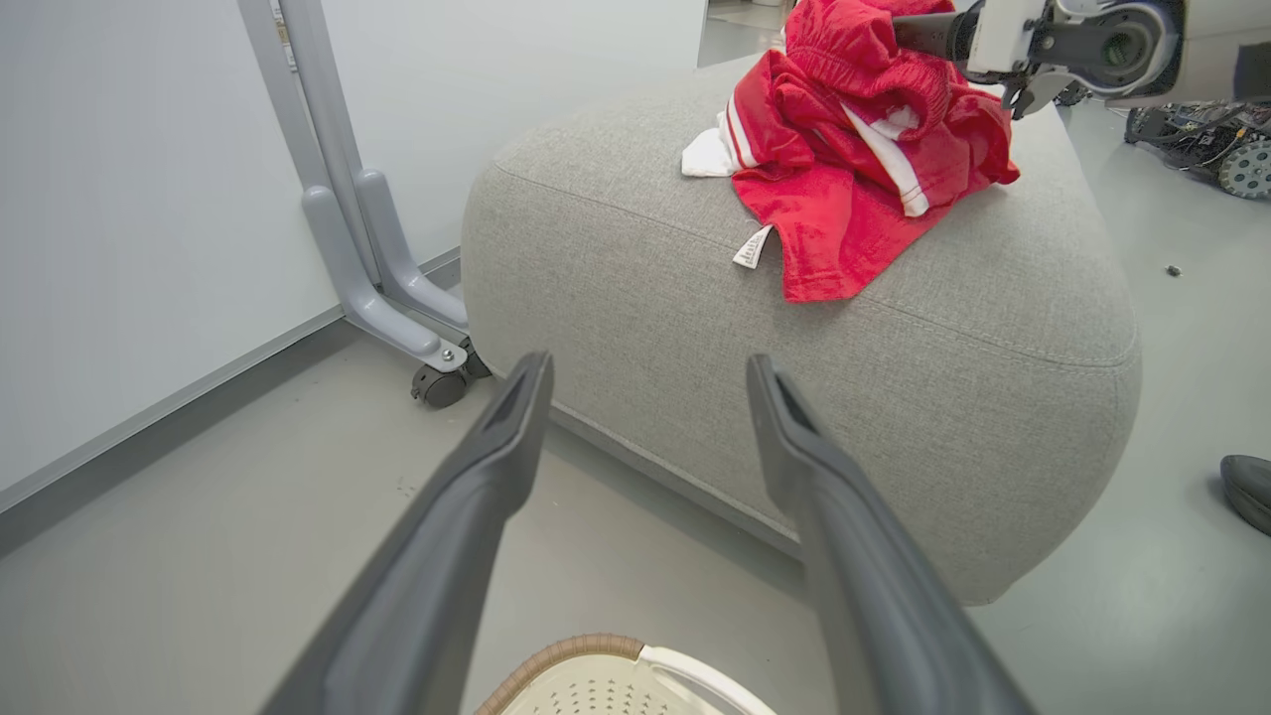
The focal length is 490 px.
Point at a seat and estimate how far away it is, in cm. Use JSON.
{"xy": [893, 397], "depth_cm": 30.3}
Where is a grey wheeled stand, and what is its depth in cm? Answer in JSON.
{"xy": [367, 268], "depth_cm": 65.8}
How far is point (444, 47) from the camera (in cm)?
63.3
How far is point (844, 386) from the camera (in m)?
0.313
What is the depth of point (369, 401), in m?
0.623
